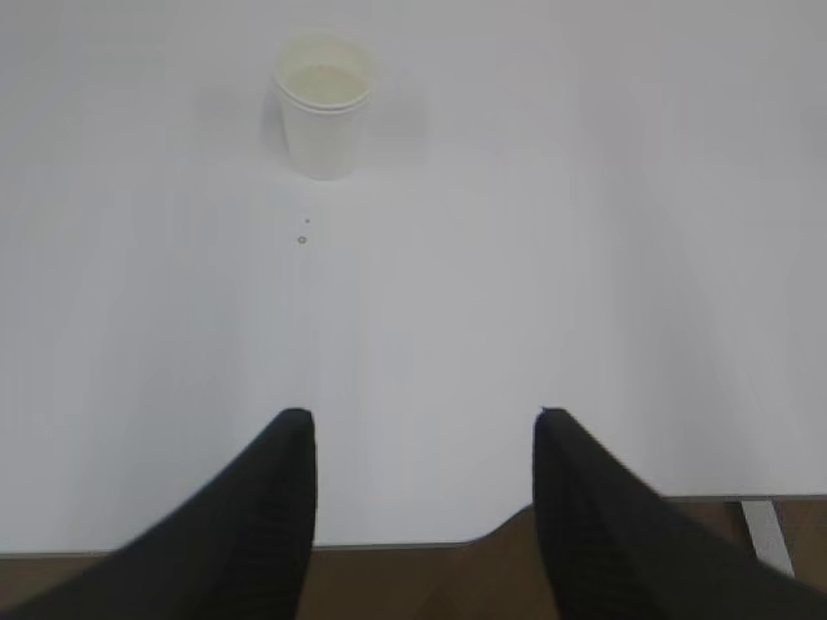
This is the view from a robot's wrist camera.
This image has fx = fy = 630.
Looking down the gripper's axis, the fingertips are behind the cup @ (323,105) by 34.1 centimetres.
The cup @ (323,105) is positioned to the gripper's left.
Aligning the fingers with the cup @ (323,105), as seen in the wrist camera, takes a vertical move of 3.4 centimetres up.
